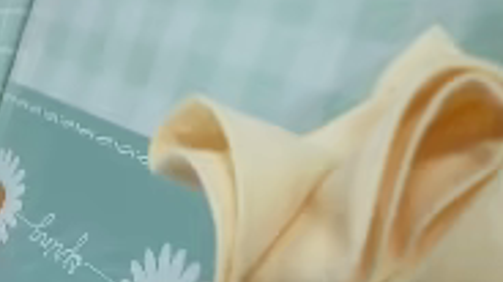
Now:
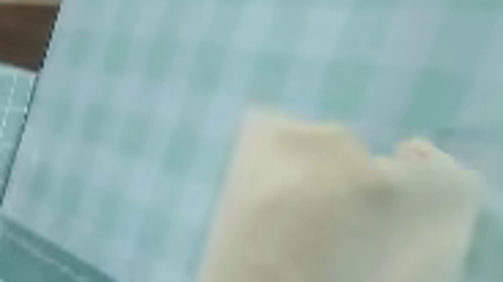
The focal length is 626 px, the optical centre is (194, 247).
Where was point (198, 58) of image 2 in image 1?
out of view
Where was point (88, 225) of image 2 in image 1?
[112, 80]
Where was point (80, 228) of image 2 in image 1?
[102, 84]
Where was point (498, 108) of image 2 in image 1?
out of view
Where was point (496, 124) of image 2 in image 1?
out of view
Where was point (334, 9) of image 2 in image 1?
out of view
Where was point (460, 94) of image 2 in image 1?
out of view
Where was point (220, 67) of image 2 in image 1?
out of view
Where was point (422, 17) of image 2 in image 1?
out of view
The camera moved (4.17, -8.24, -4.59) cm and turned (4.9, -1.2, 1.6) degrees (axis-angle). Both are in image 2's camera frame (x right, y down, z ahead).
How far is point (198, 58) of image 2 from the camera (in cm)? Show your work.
Match in image 1: out of view, so can't triangulate
Estimated depth ≈ 57.9 cm
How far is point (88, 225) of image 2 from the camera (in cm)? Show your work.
Match in image 1: (112, 80)
Lens distortion: small
Corrected for the turn = (112, 80) rotated by (-4.9, 1.2, -1.6) degrees = (123, 139)
Shift in y = 139 − 225 = -86 px
Pixels from centre = 139 − 247 = -108 px
Depth = (focal length × move down − pixels from centre × move ahead) / shift = (626 × (-8.24) − (-108) × (-4.59)) / (-86) = (-5158.24 − 495.72) / (-86) = -5653.96 / (-86) = 65.7 cm
